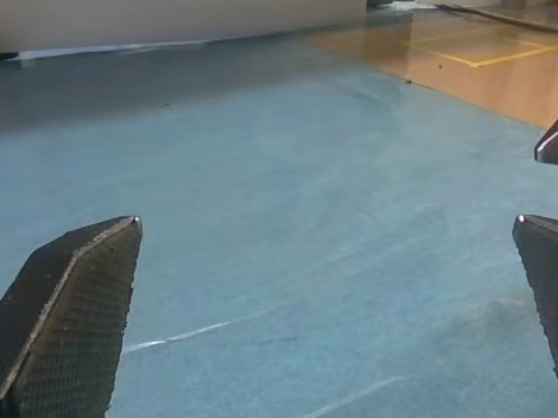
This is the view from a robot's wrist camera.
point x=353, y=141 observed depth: 41 cm
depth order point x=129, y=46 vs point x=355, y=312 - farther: Point x=129, y=46
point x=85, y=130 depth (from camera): 41 cm
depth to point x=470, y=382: 21 cm
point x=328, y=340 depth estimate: 22 cm
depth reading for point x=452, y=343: 22 cm
